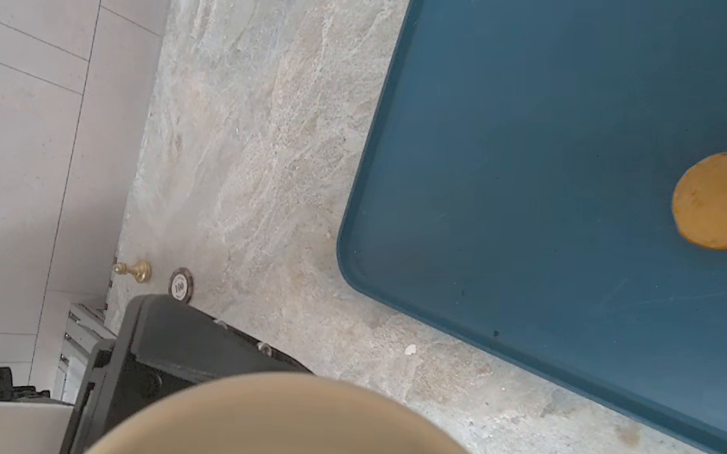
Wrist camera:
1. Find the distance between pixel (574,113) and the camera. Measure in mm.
350 millimeters.
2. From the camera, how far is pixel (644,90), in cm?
33 centimeters.
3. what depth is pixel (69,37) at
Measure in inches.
24 inches.
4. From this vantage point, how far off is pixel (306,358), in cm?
44 centimeters.
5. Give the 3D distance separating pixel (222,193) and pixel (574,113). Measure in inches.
13 inches.
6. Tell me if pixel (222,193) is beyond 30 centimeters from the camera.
Yep.
